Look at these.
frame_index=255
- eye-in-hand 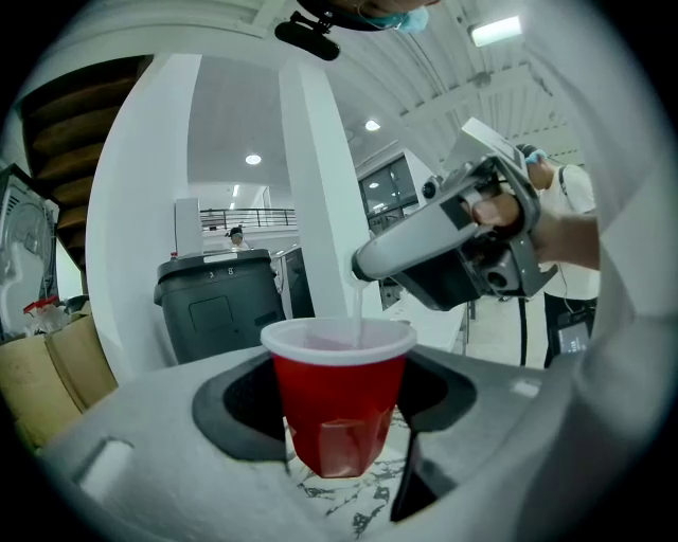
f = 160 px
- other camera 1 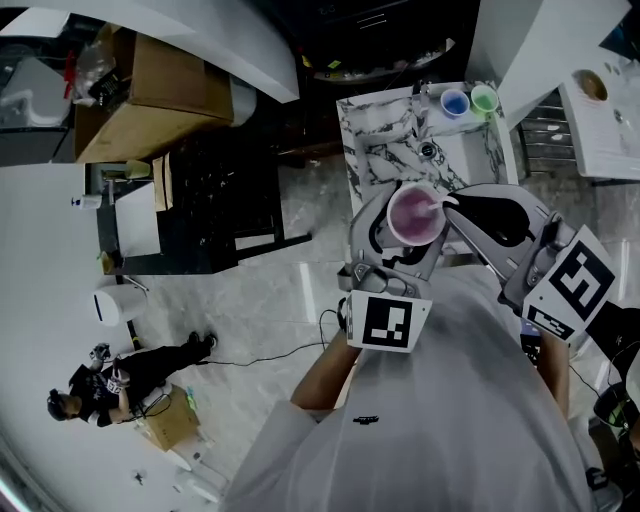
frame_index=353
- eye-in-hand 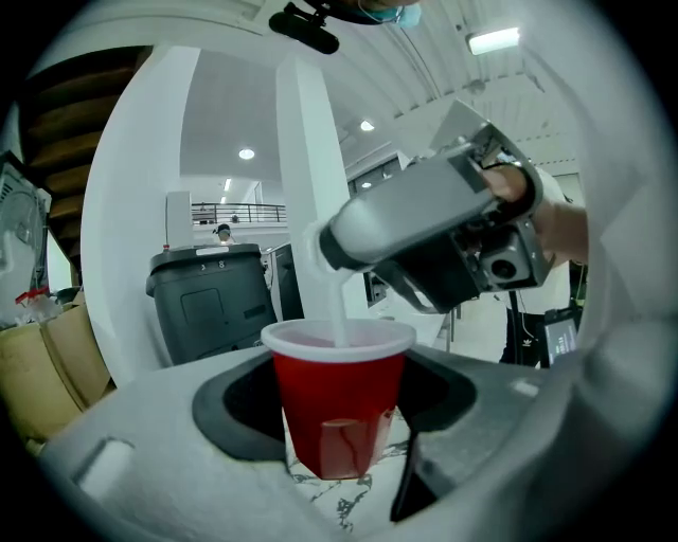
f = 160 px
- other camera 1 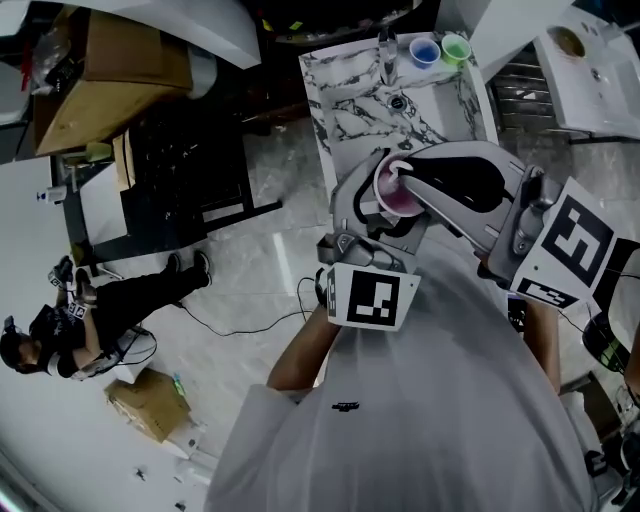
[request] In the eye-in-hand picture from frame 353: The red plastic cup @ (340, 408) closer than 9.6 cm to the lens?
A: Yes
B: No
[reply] A: Yes
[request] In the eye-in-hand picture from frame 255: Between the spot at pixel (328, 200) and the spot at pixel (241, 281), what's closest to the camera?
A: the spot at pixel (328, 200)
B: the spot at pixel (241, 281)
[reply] A: the spot at pixel (328, 200)
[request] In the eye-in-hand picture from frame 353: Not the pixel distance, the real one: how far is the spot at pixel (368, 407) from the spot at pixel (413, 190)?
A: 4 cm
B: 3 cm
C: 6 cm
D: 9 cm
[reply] D: 9 cm
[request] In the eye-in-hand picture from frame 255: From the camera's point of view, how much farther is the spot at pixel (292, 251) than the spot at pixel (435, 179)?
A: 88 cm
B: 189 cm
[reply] A: 88 cm
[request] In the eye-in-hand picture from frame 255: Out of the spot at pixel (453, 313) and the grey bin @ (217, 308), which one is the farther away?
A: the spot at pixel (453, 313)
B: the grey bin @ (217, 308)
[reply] A: the spot at pixel (453, 313)
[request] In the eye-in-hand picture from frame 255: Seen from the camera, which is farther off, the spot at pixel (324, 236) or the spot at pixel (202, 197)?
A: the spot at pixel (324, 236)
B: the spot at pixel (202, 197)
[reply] B: the spot at pixel (202, 197)
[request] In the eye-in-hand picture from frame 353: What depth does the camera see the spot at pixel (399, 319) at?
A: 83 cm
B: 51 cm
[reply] A: 83 cm
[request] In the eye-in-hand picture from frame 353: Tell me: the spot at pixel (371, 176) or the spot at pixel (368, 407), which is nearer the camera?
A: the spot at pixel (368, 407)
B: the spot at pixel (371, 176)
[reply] A: the spot at pixel (368, 407)
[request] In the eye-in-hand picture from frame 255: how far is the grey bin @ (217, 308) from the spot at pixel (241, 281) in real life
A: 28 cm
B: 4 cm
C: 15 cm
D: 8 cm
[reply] C: 15 cm
